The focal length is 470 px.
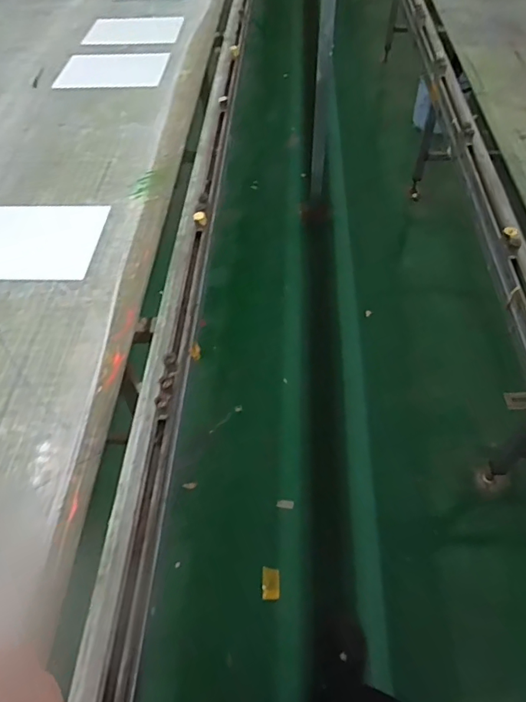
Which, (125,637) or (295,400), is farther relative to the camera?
(295,400)

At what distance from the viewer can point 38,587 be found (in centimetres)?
62.4

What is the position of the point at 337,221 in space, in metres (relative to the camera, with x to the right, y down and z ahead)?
(0.359, -0.628, 2.294)

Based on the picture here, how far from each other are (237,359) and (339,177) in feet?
3.520

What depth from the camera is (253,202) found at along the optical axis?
2357 mm

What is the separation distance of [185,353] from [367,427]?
39.57 inches

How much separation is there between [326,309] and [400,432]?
0.555 m

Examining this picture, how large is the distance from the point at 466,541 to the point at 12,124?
75.94 inches

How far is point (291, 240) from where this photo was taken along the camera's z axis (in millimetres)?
2126

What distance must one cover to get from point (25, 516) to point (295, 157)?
7.381 ft

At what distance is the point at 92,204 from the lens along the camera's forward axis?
1142mm

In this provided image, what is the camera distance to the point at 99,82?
155.1 cm

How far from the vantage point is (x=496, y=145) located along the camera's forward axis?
1.272 meters

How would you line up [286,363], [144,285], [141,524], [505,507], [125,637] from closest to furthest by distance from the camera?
[125,637] < [141,524] < [144,285] < [505,507] < [286,363]

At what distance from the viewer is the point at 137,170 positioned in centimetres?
123.3

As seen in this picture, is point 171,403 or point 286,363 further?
point 286,363

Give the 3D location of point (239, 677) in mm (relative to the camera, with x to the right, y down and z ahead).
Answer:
(-59, 812, 1175)

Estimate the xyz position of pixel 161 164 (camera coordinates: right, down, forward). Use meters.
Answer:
(-0.265, -0.484, 1.230)

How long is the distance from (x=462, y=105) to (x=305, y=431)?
1.074 meters

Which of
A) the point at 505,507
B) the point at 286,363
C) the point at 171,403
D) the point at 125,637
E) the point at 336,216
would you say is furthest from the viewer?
the point at 336,216

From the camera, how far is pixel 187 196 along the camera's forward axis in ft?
3.815

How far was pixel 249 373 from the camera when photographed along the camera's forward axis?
179.7cm

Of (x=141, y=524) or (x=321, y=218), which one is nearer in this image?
(x=141, y=524)
